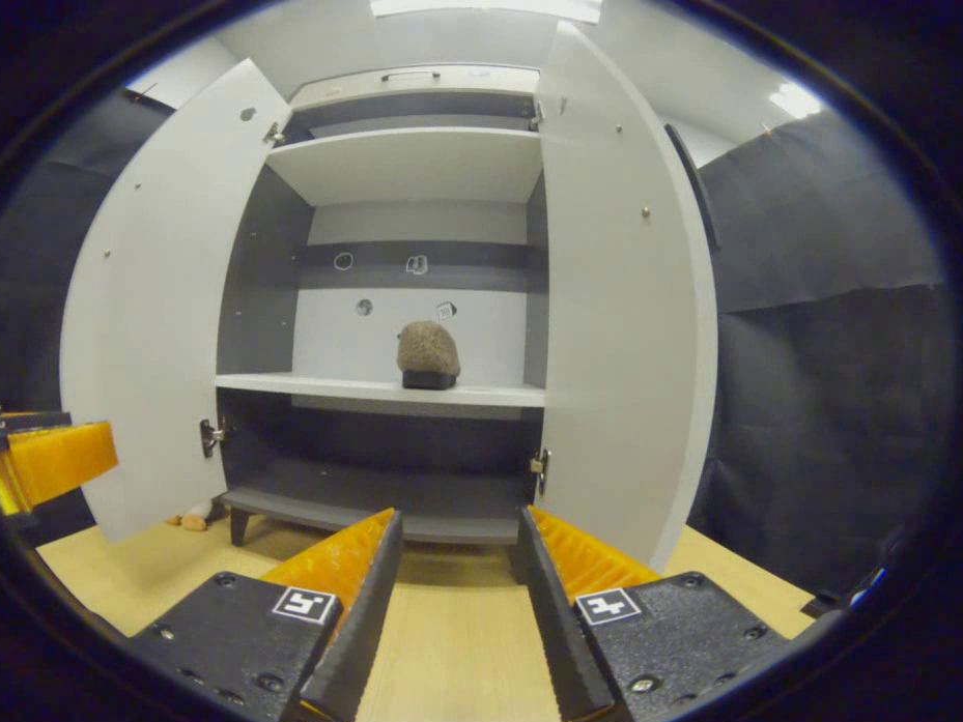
Question: I need the width of the brown fuzzy slipper-style shoe at (427,348). No need to be exact. Write numbers in words.
Answer: three inches

Question: The brown fuzzy slipper-style shoe at (427,348) is how far from the camera? No need to be exact. Write numbers in words.
Answer: fourteen inches

